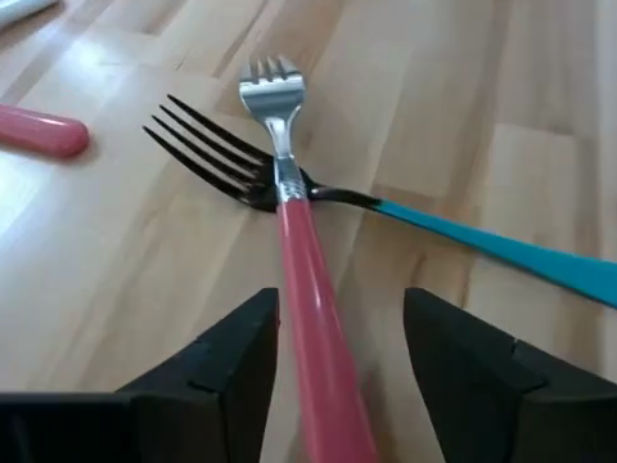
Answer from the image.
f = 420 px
If this image were displayed normally, would the red handle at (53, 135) show up on the left or right half? left
Is the red handle lost if only the right half of the frame is kept? yes
